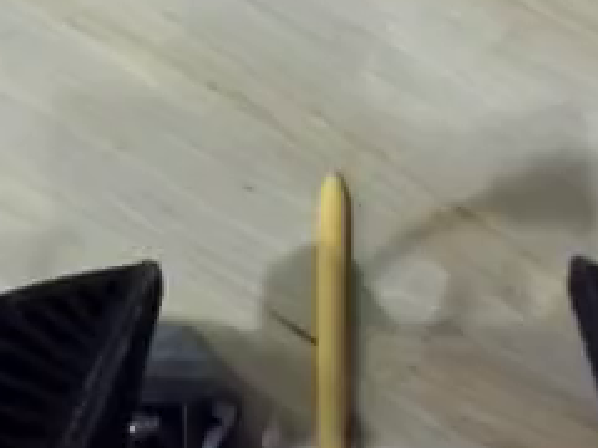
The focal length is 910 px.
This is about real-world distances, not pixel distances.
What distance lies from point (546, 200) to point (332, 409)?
0.335 ft

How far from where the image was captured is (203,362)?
323 millimetres

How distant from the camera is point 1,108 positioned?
0.354m

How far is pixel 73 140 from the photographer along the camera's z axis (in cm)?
34.7

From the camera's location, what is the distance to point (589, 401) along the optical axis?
0.983 feet

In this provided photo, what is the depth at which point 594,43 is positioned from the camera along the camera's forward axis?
11.95 inches

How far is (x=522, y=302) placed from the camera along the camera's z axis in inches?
12.05

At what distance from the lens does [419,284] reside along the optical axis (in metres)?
0.314

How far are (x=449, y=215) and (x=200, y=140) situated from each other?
95 mm

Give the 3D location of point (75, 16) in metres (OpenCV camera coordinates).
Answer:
(-0.084, -0.079, 0.348)

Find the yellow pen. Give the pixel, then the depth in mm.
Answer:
(335,362), 314 mm

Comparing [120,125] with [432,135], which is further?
[120,125]

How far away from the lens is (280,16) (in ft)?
1.082

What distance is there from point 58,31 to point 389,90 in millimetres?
129

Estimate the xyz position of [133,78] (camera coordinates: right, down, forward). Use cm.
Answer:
(-6.1, -5.4, 34.2)

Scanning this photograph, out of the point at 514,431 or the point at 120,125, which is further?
the point at 120,125

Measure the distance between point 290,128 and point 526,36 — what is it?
3.50 inches
